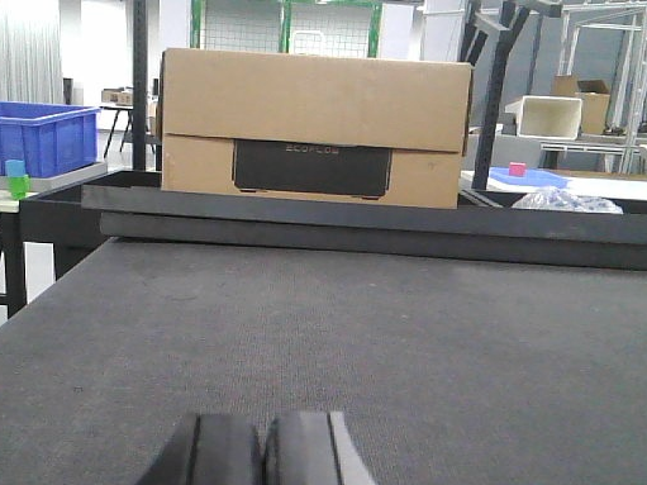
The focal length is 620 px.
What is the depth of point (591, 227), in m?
0.938
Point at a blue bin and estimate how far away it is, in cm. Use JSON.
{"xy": [53, 138], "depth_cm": 162.3}
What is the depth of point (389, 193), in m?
0.969
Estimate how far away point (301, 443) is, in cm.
9.8
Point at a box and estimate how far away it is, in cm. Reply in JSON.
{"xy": [279, 125], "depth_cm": 95.1}
